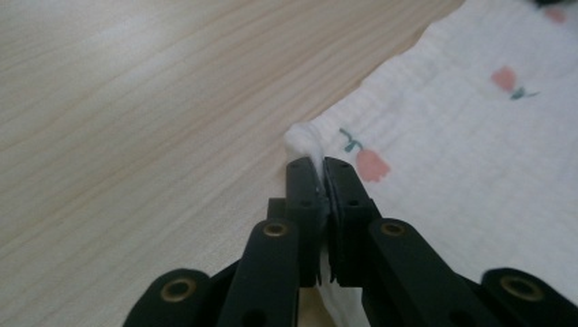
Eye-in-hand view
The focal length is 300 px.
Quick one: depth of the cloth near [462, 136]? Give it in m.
The camera is 0.142 meters from the cloth near [462, 136].

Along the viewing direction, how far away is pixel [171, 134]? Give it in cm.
Its depth is about 12.4 centimeters.

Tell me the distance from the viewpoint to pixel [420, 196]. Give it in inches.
Somewhere near 4.9 inches.

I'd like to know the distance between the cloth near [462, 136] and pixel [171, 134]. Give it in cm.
The distance is about 13.5 centimeters.

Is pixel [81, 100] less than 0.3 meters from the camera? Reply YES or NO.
YES

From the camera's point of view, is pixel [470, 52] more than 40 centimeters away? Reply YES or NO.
NO

